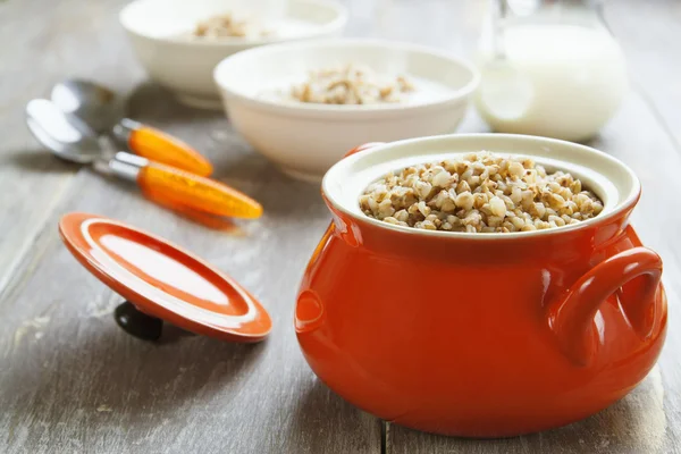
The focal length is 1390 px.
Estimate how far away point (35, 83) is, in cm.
96.5
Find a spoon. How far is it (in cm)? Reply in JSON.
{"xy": [135, 167], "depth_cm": 77.0}
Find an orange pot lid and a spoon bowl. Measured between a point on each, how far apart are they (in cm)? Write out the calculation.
Orange pot lid: pixel (164, 278), depth: about 60.8 cm
Spoon bowl: pixel (61, 133), depth: about 82.7 cm
Offset in the image plane: about 11.8 cm
Depth offset = 82.7 - 60.8 = 21.9 cm
Total distance = sqrt(offset in the image plane^2 + depth offset^2) = sqrt(11.8^2 + 21.9^2) = 24.9 cm
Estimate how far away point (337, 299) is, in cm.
53.5
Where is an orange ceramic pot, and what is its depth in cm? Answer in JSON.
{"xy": [482, 301], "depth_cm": 51.3}
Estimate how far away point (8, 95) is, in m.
0.938
